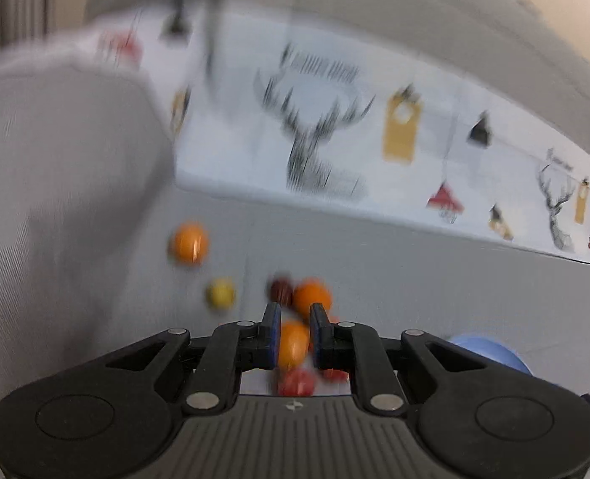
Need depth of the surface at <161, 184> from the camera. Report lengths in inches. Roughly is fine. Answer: 13 inches.
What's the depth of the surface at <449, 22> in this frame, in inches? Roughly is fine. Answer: 16 inches.
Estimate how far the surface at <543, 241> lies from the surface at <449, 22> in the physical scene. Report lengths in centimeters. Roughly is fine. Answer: 49 centimeters.
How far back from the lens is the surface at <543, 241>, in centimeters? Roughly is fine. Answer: 53 centimeters.
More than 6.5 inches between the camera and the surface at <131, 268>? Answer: Yes.
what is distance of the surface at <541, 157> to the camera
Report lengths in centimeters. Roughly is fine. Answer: 52 centimeters.
